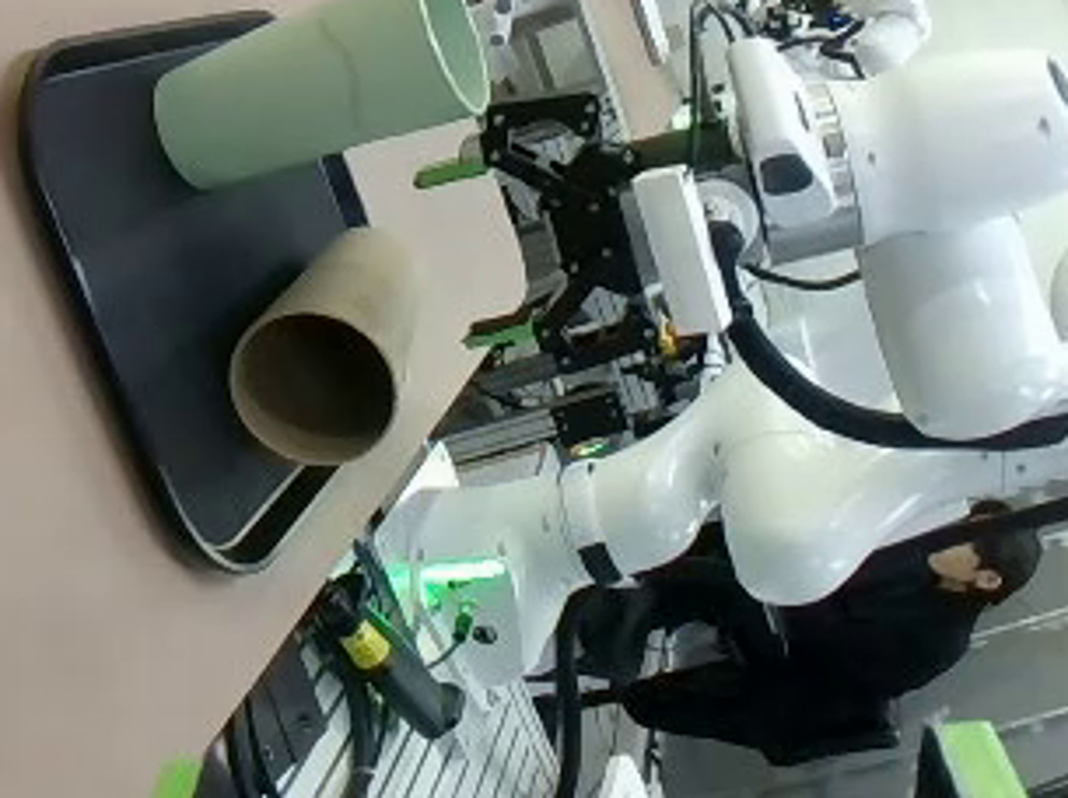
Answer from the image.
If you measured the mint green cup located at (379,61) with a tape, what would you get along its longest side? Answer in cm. 17.3
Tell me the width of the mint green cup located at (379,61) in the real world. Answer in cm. 7.1
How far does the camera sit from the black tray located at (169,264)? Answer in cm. 60.9
